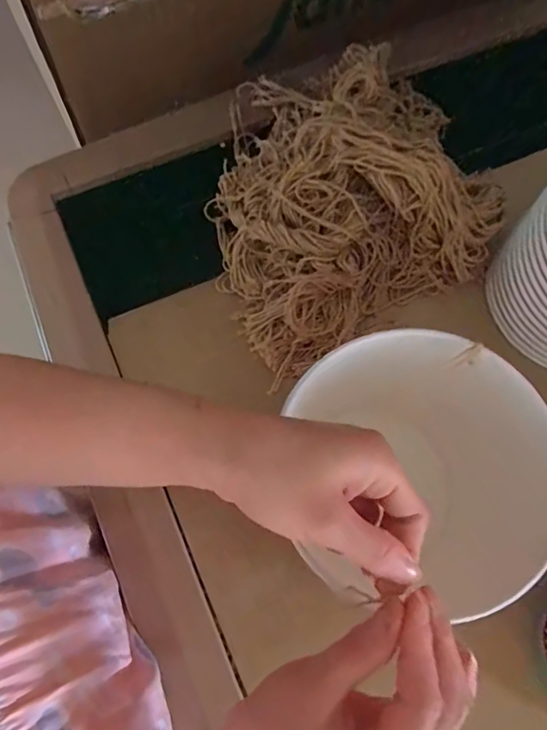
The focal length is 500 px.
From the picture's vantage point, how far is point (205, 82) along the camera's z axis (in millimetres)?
647

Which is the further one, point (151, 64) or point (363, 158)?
point (151, 64)

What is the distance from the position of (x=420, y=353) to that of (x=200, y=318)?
20.5cm

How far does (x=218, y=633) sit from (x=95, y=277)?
36.6 centimetres

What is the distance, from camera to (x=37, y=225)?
1.551 feet

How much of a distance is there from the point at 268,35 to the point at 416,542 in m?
0.62

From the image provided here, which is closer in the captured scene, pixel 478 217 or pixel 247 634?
pixel 247 634

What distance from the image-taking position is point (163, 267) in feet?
1.79

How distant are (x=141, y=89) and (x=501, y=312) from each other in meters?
0.49

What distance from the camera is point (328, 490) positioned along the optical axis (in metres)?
0.21

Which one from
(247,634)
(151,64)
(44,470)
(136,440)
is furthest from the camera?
(151,64)

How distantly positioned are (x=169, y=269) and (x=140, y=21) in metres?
0.27

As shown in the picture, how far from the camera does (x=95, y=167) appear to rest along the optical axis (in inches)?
18.85

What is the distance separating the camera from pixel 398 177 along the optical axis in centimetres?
40.7

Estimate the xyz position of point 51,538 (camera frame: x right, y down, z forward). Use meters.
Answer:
(-0.157, 0.123, 0.336)

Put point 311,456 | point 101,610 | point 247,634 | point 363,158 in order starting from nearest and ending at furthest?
point 311,456 < point 101,610 < point 247,634 < point 363,158

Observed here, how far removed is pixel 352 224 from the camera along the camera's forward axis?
0.41 metres

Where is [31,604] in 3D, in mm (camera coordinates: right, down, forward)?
(-141, 140, 274)

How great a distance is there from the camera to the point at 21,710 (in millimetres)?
227

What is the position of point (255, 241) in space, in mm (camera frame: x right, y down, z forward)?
(-16, -106, 437)

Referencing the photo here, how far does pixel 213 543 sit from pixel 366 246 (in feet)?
0.91

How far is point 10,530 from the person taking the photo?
0.998ft

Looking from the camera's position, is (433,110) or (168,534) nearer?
(168,534)
